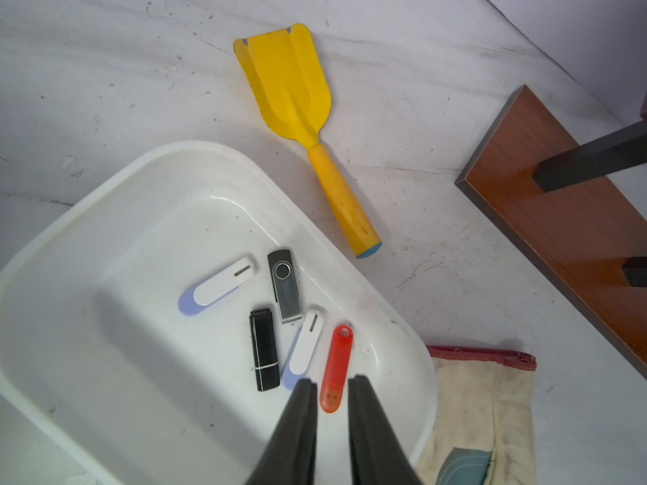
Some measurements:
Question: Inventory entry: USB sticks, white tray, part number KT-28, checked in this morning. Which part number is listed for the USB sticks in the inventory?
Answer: The part number listed is KT-28.

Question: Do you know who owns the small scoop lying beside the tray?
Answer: I can't tell who owns the scoop just from looking at it.

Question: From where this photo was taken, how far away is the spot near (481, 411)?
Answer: 253 millimeters.

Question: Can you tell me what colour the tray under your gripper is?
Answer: The tray is white.

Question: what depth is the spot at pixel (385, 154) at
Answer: 272 millimeters.

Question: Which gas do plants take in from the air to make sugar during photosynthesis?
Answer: Plants take in carbon dioxide during photosynthesis.

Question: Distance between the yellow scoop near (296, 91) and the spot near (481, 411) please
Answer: 326 millimeters.

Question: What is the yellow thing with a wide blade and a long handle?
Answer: It's a small scoop, like a toy shovel.

